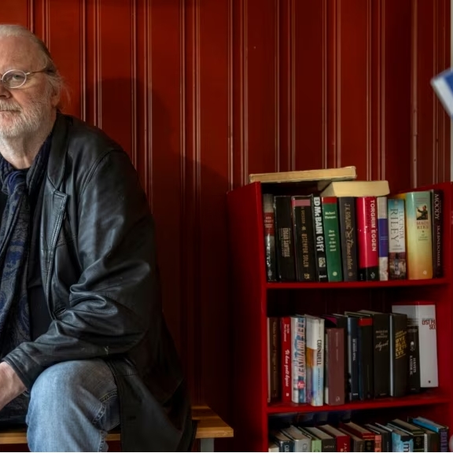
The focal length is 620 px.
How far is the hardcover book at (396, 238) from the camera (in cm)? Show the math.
Edge pixels: (396, 197), (398, 279)
Real size ≈ 24.1 cm
Size in pixels = √((398 − 396)² + (279 − 197)²) = 82 px
Distance from the camera = focal length × real size / size in pixels = 620 × 24.1 / 82 = 182.2 cm
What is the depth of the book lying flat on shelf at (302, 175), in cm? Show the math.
Edge pixels: (248, 177), (356, 172)
Real size ≈ 31.0 cm
Size in pixels = √((356 − 248)² + (177 − 172)²) = 108 px
Distance from the camera = focal length × real size / size in pixels = 620 × 31.0 / 108 = 178.0 cm
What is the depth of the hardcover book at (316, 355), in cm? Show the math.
Edge pixels: (315, 316), (316, 405)
Real size ≈ 25.3 cm
Size in pixels = √((316 − 315)² + (405 − 316)²) = 89 px
Distance from the camera = focal length × real size / size in pixels = 620 × 25.3 / 89 = 176.2 cm
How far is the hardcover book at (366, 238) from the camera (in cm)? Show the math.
Edge pixels: (365, 196), (369, 280)
Real size ≈ 24.5 cm
Size in pixels = √((369 − 365)² + (280 − 196)²) = 84 px
Distance from the camera = focal length × real size / size in pixels = 620 × 24.5 / 84 = 180.8 cm
